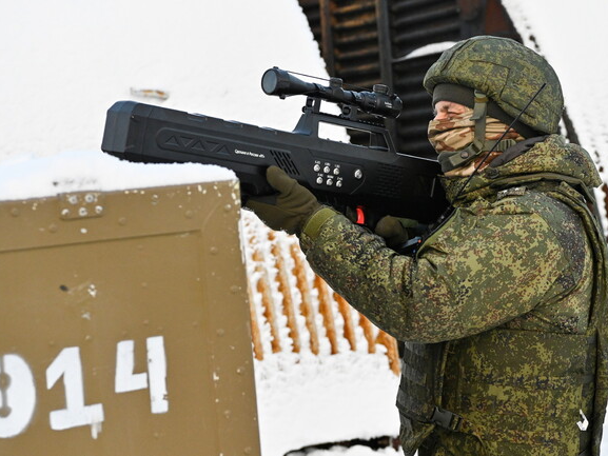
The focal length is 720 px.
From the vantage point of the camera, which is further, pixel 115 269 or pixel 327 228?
pixel 327 228

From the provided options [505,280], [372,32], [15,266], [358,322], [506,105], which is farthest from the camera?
[372,32]

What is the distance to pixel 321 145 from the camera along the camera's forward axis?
198 cm

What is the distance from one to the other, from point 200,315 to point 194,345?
6 centimetres

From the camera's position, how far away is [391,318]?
1654 millimetres

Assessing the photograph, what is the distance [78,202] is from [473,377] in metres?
1.08

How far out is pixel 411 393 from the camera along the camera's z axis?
2007 mm

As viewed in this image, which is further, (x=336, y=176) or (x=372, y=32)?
(x=372, y=32)

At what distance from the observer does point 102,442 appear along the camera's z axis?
1389 mm

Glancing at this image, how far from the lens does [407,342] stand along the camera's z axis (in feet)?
6.78

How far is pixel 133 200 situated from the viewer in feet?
4.65

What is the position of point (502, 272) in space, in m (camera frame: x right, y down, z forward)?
(0.45, 0.10, 1.63)

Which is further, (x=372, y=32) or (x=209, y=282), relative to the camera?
(x=372, y=32)

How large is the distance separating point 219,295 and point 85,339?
0.88 ft

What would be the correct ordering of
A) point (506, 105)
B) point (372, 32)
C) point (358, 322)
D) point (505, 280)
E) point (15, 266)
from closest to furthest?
point (15, 266), point (505, 280), point (506, 105), point (358, 322), point (372, 32)

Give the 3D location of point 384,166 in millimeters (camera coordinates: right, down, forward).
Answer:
(238, -182, 2156)

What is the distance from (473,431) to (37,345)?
1.10 meters

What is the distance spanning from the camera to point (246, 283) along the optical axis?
1.47 meters

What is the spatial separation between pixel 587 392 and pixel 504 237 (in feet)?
1.88

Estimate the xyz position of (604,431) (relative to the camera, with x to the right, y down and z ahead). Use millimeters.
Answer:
(1702, 1152, 4102)

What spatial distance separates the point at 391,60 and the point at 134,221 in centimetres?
388

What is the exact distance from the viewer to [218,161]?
1.75m

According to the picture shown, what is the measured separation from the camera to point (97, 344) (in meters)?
1.39
